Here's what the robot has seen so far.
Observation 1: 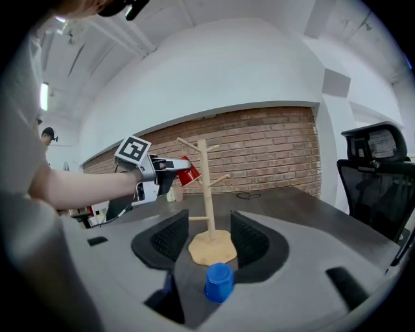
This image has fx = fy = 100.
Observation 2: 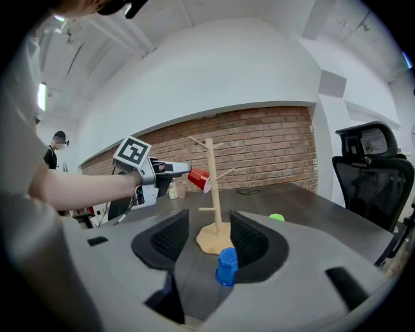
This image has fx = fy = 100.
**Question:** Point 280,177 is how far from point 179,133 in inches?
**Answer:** Just about 40.6 inches.

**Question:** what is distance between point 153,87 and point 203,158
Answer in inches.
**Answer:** About 38.4 inches, straight-line.

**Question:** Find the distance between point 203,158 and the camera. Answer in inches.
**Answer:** It's about 34.7 inches away.

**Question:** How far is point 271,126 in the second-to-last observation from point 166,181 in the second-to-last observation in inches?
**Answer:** My estimate is 33.8 inches.

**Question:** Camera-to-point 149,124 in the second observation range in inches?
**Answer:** About 33.9 inches from the camera.

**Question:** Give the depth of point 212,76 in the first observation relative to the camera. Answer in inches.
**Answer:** I'd estimate 26.3 inches.

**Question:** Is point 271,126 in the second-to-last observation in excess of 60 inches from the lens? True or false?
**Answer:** False.

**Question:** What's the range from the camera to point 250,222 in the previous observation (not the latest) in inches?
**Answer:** About 3.0 inches.

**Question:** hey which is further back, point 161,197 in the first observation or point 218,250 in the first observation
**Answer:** Point 161,197 in the first observation.

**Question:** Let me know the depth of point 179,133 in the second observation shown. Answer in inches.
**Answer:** Estimated at 36.8 inches.

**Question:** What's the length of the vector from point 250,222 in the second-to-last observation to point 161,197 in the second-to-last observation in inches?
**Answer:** Approximately 36.7 inches.

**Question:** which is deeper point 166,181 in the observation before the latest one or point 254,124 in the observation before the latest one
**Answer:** It would be point 254,124 in the observation before the latest one.

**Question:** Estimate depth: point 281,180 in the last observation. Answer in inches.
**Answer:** I'd estimate 28.4 inches.

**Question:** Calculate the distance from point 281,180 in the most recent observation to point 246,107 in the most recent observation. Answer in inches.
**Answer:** Approximately 27.3 inches.

